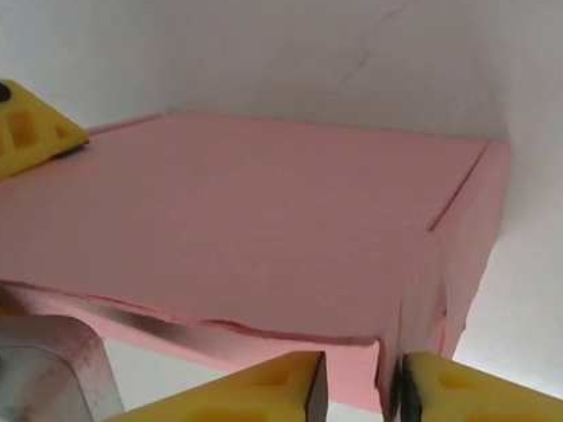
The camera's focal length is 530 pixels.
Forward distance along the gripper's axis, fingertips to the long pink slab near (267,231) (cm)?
Still 2.7 centimetres.
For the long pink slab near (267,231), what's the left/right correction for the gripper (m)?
My estimate is 0.020 metres left.
